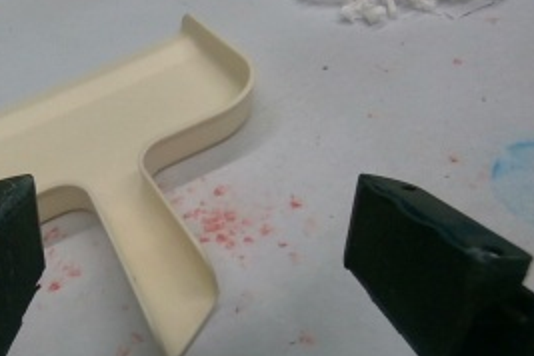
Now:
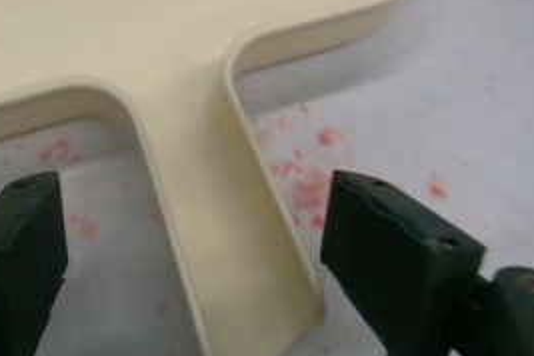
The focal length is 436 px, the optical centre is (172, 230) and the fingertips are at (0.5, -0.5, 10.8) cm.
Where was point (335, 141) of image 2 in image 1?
[225, 191]
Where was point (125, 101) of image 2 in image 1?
[85, 188]
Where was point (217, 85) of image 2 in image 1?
[137, 171]
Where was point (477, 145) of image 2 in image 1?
[317, 174]
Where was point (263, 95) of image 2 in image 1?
[176, 177]
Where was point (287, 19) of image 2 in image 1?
[176, 130]
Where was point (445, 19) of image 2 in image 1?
[282, 114]
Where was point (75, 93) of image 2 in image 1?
[57, 191]
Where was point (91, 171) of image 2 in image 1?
[74, 240]
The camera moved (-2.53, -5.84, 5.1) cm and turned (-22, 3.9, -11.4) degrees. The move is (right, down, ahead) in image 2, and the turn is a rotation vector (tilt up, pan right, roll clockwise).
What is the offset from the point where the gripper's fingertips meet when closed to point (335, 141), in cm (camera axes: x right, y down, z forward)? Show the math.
In image 1: (225, 191)
Lens distortion: small
Without the rotation = (225, 191) rotated by (22, -3.9, 11.4) degrees = (224, 19)
Parallax in y = 19 − 141 = -122 px
Pixels from centre = 19 − 230 = -211 px
Depth = (focal length × move down − pixels from centre × move ahead) ÷ parallax = (436 × (-5.84) − (-211) × 5.1) ÷ (-122) = (-2546.24 − (-1076.1)) ÷ (-122) = -1470.14 ÷ (-122) = 12.1 cm
Right of the camera = (x − centre x) × depth ÷ focal length = (335 − 172) × 12.1 ÷ 436 = 4.5 cm
Down from the camera = (y − centre y) × depth ÷ focal length = (141 − 230) × 12.1 ÷ 436 = -2.5 cm
Offset = (right, down, depth) − fingertips = (4.5, -2.5, 12.1) − (0.5, -0.5, 10.8) = (4.0, -2.0, 1.3) cm
Would the fingertips close on that exact spot? no
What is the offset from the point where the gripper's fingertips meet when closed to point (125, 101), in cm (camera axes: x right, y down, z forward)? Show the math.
In image 1: (85, 188)
Lens distortion: small
Without the rotation = (85, 188) rotated by (22, -3.9, 11.4) degrees = (70, -22)
Parallax in y = -22 − 101 = -123 px
Pixels from centre = -22 − 230 = -252 px
Depth = (focal length × move down − pixels from centre × move ahead) ÷ parallax = (436 × (-5.84) − (-252) × 5.1) ÷ (-123) = (-2546.24 − (-1285.2)) ÷ (-123) = -1261.04 ÷ (-123) = 10.3 cm
Right of the camera = (x − centre x) × depth ÷ focal length = (125 − 172) × 10.3 ÷ 436 = -1.1 cm
Down from the camera = (y − centre y) × depth ÷ focal length = (101 − 230) × 10.3 ÷ 436 = -3.0 cm
Offset = (right, down, depth) − fingertips = (-1.1, -3.0, 10.3) − (0.5, -0.5, 10.8) = (-1.6, -2.5, -0.5) cm
Would the fingertips close on that exact spot? no
